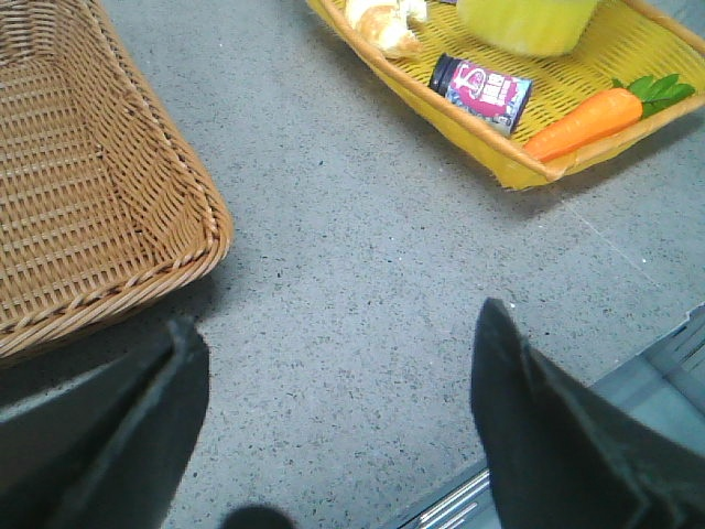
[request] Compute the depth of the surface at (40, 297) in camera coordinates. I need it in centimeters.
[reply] Roughly 31.0 centimeters from the viewpoint.
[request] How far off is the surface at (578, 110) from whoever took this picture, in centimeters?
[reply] The depth is 44.4 centimeters.
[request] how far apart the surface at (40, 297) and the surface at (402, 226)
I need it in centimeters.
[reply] Looks like 23.4 centimeters.
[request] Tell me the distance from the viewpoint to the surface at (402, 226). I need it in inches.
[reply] Roughly 15.5 inches.
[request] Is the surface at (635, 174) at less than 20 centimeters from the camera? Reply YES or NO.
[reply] NO
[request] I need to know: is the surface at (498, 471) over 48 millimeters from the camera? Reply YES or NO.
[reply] YES
